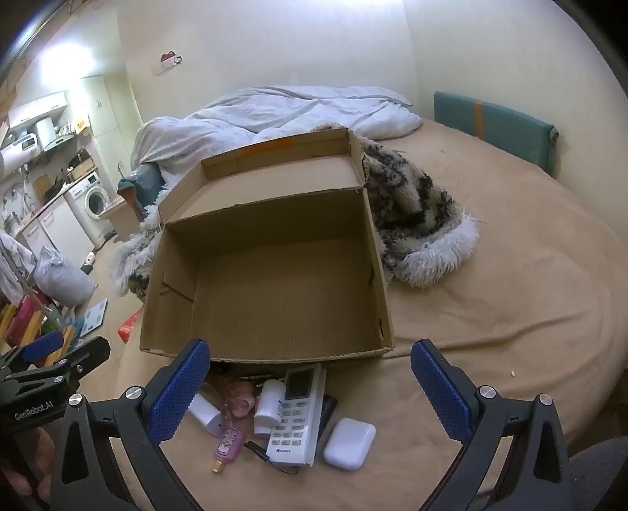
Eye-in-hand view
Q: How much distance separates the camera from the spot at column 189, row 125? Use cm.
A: About 56.0 cm from the camera.
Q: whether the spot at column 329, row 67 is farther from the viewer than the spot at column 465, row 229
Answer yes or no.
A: Yes
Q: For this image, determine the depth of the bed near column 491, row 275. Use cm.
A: Roughly 31.6 cm.
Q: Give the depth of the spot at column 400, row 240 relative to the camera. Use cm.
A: The camera is 35.8 cm from the spot at column 400, row 240.
